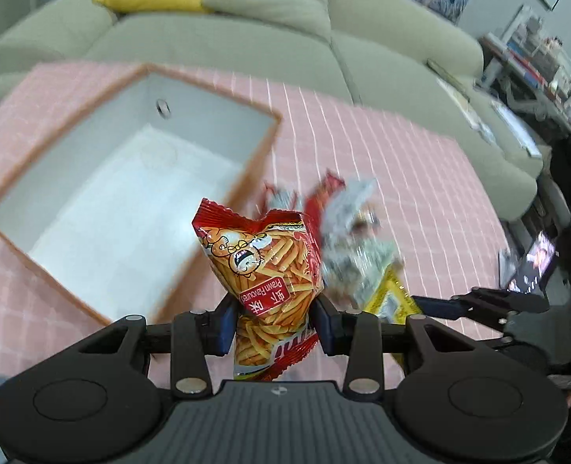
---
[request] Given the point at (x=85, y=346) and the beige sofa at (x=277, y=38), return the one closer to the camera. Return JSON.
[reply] {"estimate": "point at (x=85, y=346)"}
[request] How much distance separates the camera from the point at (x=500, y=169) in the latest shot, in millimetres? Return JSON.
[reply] {"estimate_mm": 868}
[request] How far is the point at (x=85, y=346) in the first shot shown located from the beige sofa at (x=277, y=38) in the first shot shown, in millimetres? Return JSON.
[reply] {"estimate_mm": 888}
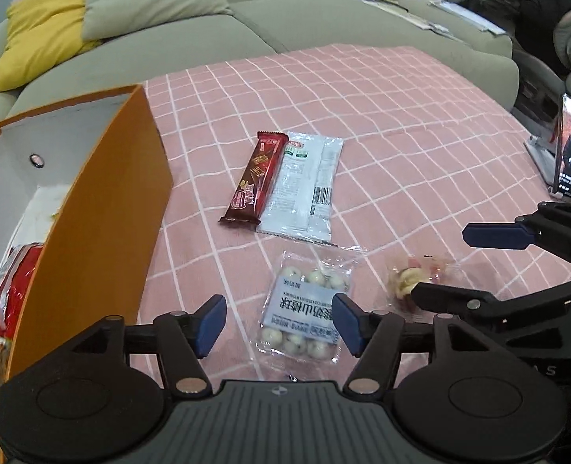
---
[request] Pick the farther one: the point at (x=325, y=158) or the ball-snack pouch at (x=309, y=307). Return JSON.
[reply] {"estimate": "point at (x=325, y=158)"}
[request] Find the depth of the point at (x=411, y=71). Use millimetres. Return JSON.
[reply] {"estimate_mm": 470}
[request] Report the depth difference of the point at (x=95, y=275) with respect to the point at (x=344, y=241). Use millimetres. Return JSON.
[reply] {"estimate_mm": -102}
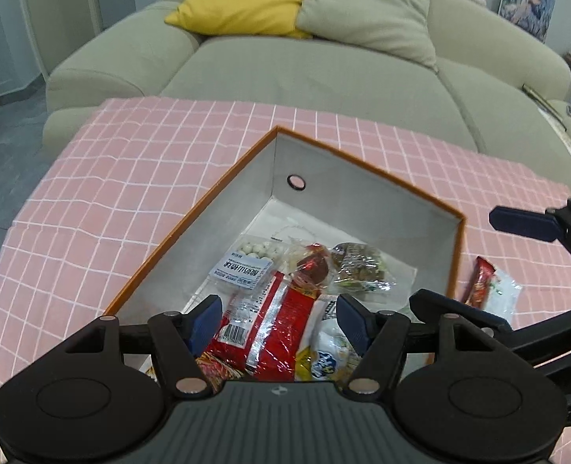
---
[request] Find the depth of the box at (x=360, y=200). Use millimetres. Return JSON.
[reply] {"estimate_mm": 306}
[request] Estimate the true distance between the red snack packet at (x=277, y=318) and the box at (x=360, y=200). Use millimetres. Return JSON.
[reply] {"estimate_mm": 149}
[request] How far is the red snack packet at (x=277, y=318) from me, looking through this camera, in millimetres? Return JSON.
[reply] {"estimate_mm": 260}
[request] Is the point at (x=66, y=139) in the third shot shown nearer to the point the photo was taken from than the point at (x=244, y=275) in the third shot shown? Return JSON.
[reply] {"estimate": false}
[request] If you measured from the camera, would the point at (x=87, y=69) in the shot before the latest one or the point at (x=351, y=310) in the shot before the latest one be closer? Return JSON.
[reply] {"estimate": "point at (x=351, y=310) in the shot before the latest one"}
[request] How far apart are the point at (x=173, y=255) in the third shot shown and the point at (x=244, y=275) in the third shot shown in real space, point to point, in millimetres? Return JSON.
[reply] {"estimate_mm": 80}
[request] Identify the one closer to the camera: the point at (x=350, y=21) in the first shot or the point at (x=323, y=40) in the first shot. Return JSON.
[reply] {"estimate": "point at (x=323, y=40) in the first shot"}
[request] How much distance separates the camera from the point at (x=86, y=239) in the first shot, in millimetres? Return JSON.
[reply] {"estimate_mm": 297}
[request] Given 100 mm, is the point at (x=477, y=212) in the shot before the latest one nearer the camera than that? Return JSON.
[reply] {"estimate": false}
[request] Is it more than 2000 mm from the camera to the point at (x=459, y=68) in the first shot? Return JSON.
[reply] {"estimate": false}
